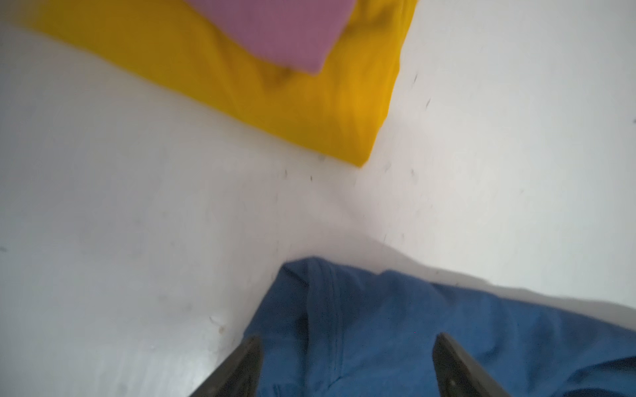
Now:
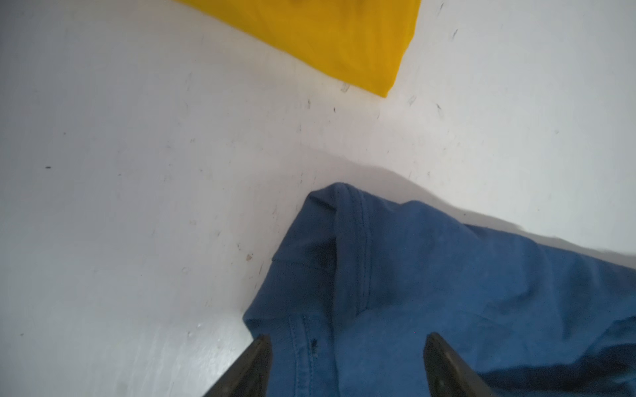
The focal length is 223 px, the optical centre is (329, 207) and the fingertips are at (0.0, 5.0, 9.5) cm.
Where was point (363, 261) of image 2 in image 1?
[337, 335]
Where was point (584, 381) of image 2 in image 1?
out of view
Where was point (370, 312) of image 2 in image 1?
[343, 380]
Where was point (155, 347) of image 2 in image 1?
out of view
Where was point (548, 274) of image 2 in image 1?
[513, 330]
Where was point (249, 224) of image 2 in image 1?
[222, 296]
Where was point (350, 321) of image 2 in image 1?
[322, 391]
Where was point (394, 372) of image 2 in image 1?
out of view
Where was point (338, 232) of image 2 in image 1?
[313, 308]
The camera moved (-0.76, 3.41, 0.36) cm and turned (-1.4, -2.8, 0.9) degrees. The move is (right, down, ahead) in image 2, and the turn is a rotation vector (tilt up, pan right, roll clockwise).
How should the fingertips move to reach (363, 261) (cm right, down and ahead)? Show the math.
Same point in image 1: (337, 335)
Lens distortion: small
Without the rotation = (337, 335) rotated by (1.4, 2.8, -0.9) degrees = (350, 328)
Shift in y = 328 - 261 = 67 px
Pixels from centre = 328 - 207 = 121 px
Depth = (focal length × move down - pixels from centre × move ahead) / shift = (223 × 3.41 - 121 × 0.36) / 67 = (760.43 - 43.56) / 67 = 716.87 / 67 = 10.7 cm
Right of the camera ≈ 1.6 cm
Down from the camera ≈ 2.4 cm
From the fingertips = (right, down, depth) - fingertips = (1.6, 2.4, 10.7) - (0.0, 5.0, 9.5) = (1.6, -2.6, 1.2) cm
If I closed now, would that point be between the fingertips? no
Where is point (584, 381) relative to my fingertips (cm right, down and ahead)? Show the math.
Same point in image 1: out of view, so can't triangulate
Depth by eye ≈ 16.8 cm
Right of the camera ≈ 19.4 cm
Down from the camera ≈ 12.4 cm
From the fingertips = (right, down, depth) - fingertips = (19.4, 12.4, 16.8) - (0.0, 5.0, 9.5) = (19.4, 7.4, 7.3) cm
If I closed now, would that point be between the fingertips? no
